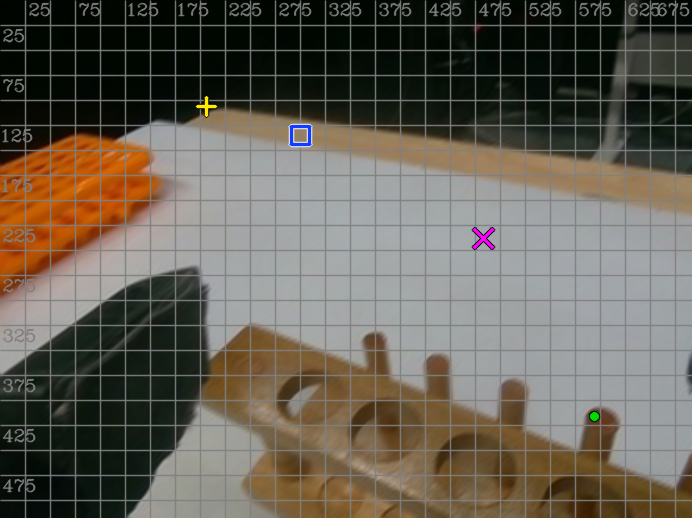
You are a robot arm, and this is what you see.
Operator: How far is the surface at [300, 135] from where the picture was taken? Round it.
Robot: 24 inches
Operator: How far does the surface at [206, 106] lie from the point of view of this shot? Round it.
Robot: 61 inches
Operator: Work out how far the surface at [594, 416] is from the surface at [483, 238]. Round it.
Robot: 8 inches
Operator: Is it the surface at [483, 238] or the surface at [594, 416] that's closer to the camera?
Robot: the surface at [594, 416]
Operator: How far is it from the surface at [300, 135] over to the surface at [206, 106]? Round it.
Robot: 42 inches
